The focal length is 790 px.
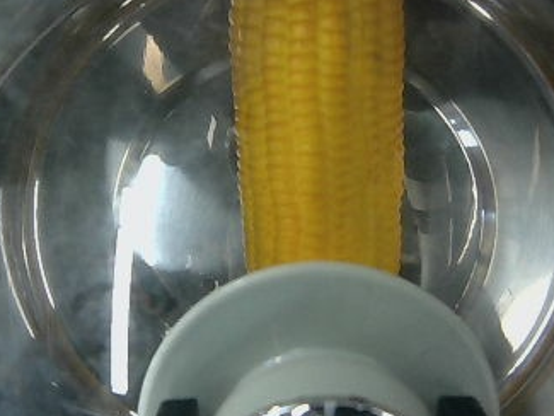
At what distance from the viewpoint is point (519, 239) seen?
280mm

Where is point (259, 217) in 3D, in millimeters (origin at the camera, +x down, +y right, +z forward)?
(3, -5, 236)

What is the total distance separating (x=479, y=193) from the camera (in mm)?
282

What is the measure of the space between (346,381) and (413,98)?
158mm

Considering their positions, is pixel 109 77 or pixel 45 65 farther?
pixel 109 77

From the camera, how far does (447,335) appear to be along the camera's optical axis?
15.3cm

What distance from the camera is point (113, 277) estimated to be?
27.2 centimetres

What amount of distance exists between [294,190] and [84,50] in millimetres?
71

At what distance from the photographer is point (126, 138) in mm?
262

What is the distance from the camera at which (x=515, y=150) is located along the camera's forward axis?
271 mm

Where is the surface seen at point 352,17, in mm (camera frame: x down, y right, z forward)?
(-52, 20, 211)

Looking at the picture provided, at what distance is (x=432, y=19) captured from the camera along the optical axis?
0.816 feet

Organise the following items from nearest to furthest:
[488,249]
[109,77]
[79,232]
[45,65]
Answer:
[45,65], [109,77], [79,232], [488,249]

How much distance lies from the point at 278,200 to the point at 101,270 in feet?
0.25

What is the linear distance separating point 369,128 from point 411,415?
0.345 feet

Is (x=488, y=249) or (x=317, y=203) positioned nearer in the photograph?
(x=317, y=203)

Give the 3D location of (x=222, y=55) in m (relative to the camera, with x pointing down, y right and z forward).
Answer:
(-0.049, -0.017, 0.247)

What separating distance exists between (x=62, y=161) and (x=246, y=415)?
5.52 inches

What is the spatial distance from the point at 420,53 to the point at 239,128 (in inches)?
2.79

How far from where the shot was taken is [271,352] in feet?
0.49

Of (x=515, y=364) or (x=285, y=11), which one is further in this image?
(x=515, y=364)

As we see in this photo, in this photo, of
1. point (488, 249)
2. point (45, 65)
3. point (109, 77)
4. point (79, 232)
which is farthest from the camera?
point (488, 249)

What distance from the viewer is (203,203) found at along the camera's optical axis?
0.28 metres
